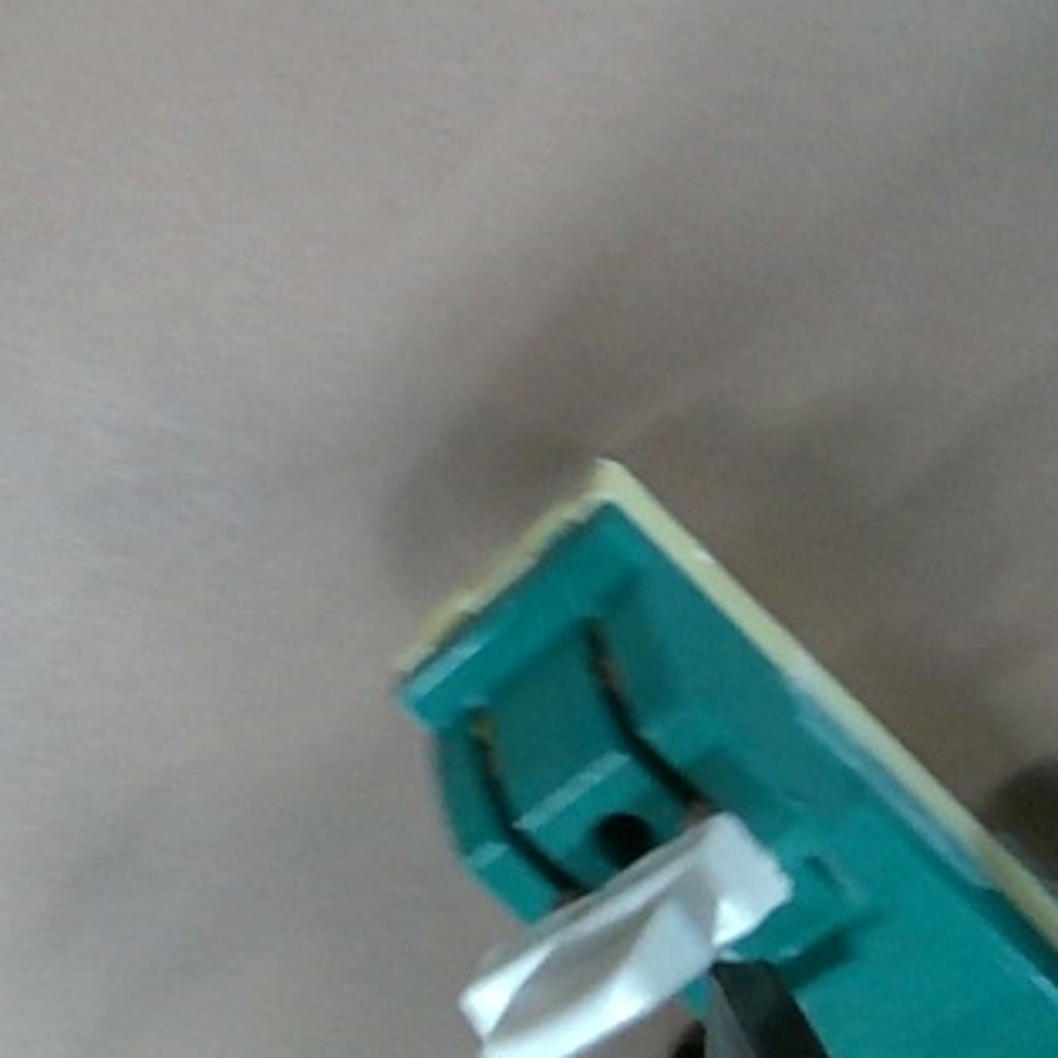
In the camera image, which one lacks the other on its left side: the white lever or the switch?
the white lever
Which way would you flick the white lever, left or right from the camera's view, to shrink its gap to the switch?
right
